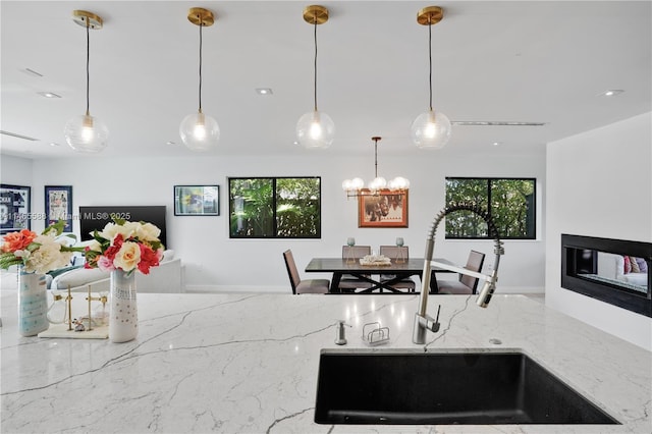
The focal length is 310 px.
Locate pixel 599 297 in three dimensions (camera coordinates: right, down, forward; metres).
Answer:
(3.23, 0.96, 3.71)

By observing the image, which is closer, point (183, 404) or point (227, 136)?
point (183, 404)

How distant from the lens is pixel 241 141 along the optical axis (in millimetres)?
4496

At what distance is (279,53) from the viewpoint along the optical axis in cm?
205

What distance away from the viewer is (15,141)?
448cm

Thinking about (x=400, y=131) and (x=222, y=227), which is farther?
(x=222, y=227)

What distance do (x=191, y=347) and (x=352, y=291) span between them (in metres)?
3.40

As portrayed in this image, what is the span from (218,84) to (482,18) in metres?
1.90

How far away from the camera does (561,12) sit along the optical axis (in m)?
1.63

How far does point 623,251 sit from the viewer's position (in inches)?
134

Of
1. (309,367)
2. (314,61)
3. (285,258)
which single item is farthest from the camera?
(285,258)

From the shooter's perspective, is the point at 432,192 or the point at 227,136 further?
the point at 432,192

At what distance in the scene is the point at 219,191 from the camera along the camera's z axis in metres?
5.83

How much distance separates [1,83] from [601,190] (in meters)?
5.94

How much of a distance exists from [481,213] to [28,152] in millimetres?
7052

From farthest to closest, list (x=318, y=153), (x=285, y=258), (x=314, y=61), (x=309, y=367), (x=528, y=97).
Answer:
1. (x=318, y=153)
2. (x=285, y=258)
3. (x=528, y=97)
4. (x=314, y=61)
5. (x=309, y=367)

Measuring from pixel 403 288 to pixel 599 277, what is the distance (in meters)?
2.33

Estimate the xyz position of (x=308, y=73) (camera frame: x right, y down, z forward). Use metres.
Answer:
(-0.13, -1.06, 2.33)

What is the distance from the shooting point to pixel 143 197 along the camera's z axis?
5859mm

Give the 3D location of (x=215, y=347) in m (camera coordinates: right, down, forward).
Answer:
(-0.40, 0.48, 1.14)

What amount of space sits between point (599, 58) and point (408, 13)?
4.83 ft

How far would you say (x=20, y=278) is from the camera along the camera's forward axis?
1237mm

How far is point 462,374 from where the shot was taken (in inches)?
45.5
